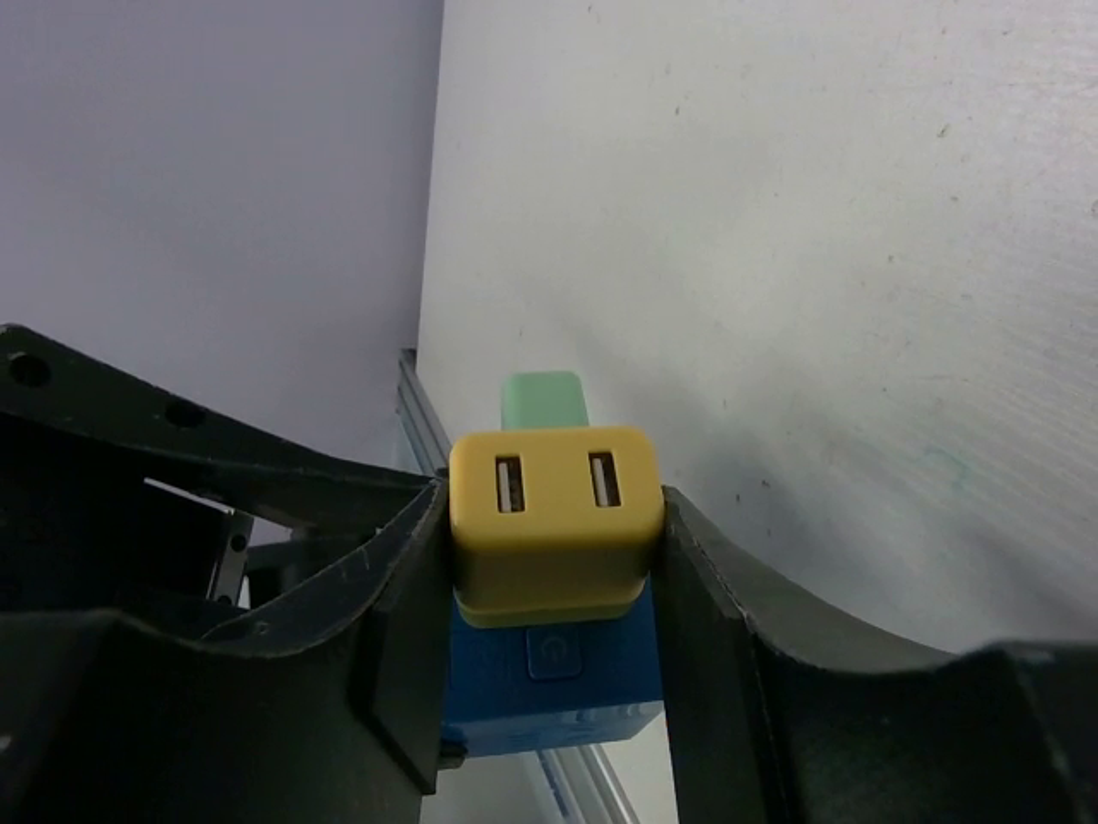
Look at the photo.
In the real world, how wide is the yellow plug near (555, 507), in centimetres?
3.9 centimetres

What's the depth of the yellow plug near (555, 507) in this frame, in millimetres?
124 millimetres

